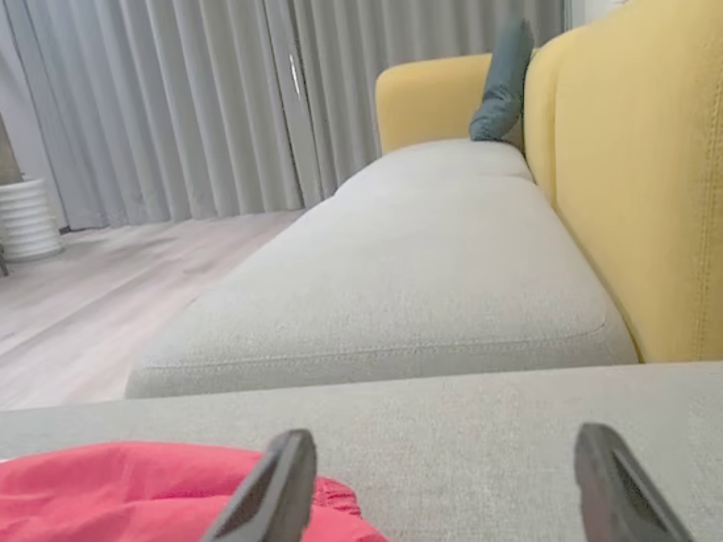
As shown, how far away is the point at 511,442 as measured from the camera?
1.131 ft

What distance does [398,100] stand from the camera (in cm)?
290.9

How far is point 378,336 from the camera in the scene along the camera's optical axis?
2.210 ft

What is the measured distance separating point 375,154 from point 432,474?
3630mm

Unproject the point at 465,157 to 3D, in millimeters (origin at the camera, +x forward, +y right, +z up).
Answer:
(2109, 328, 350)

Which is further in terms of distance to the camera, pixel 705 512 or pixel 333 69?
pixel 333 69

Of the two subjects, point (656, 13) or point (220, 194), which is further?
point (220, 194)

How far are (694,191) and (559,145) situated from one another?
952 millimetres

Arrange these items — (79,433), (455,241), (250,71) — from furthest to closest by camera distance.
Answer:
(250,71) > (455,241) > (79,433)

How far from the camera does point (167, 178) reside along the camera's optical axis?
4094 millimetres

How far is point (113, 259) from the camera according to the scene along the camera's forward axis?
3192 mm

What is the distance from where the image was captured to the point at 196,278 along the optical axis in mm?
2590

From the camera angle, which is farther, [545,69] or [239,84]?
[239,84]

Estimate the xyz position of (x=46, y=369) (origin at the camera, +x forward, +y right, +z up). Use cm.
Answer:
(179.7, -83.1, -26.5)

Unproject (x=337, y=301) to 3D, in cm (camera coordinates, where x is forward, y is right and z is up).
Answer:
(74.7, -2.6, -3.6)

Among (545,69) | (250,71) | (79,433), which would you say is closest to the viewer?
(79,433)

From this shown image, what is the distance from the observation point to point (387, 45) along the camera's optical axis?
3.738m

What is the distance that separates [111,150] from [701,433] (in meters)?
4.182

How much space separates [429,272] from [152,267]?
2.320 metres

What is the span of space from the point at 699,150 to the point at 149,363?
57.7 centimetres

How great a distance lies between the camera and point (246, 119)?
155.32 inches

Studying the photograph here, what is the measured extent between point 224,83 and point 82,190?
1.097 metres

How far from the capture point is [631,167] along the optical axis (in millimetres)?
719
